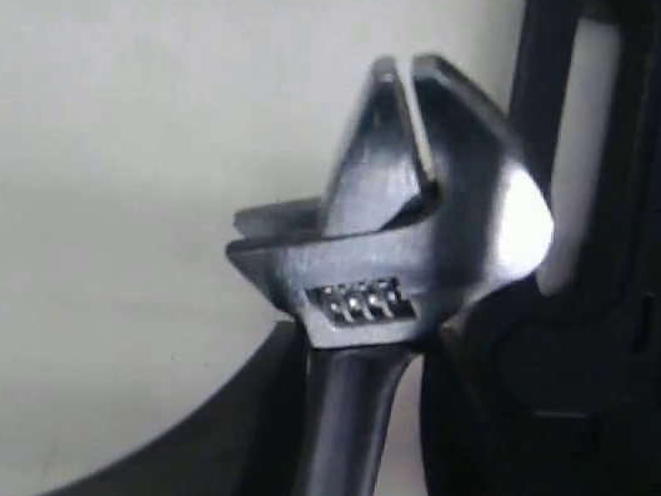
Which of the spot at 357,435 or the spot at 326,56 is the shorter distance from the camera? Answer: Pretty sure it's the spot at 357,435.
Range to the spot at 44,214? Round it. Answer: Somewhere near 0.20 m.
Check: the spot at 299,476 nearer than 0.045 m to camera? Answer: no
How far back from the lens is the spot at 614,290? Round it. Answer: It's 0.19 m away.
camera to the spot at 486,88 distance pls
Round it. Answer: 0.20 m or so.
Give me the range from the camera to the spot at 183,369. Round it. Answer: Its depth is about 0.21 m.
